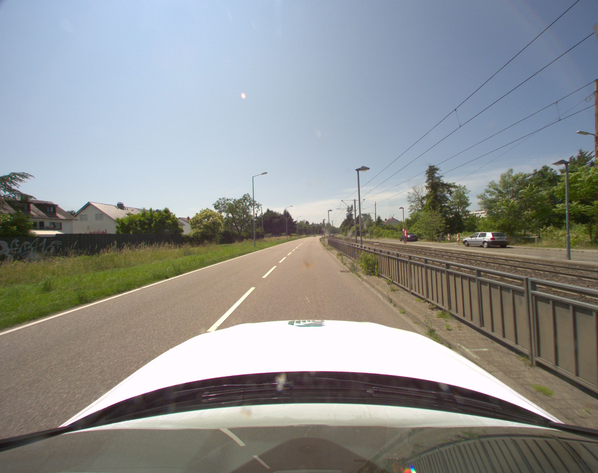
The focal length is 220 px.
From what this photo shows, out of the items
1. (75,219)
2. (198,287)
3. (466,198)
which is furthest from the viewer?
(466,198)

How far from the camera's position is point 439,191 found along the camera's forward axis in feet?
172

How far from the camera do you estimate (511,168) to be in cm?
2221

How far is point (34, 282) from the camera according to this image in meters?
7.13

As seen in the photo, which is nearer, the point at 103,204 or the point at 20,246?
the point at 20,246

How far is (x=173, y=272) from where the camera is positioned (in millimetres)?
9081

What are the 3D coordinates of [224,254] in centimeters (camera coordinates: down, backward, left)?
(152, -1808, 634)

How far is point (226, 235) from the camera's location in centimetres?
4580

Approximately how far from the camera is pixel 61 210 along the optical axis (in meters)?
44.3

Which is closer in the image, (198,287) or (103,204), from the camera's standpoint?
(198,287)

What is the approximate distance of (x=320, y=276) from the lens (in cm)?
816

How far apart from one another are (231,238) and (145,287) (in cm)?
4218

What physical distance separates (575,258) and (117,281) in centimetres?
1885

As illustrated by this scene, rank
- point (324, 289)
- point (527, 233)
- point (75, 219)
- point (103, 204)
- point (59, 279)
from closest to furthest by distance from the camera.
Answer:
point (324, 289) → point (59, 279) → point (527, 233) → point (75, 219) → point (103, 204)

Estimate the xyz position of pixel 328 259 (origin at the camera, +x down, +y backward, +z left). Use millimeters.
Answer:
(1425, -13527, -1523)

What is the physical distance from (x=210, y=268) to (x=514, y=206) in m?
25.9

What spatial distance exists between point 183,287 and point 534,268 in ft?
41.3

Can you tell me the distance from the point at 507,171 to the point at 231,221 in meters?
41.1

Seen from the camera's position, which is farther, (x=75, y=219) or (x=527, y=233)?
(x=75, y=219)

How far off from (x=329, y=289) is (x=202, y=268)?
23.9 ft

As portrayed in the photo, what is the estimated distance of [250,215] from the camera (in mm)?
45400

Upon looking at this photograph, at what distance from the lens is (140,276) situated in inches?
331

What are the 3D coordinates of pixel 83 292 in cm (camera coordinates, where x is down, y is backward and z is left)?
(142, -567, 556)
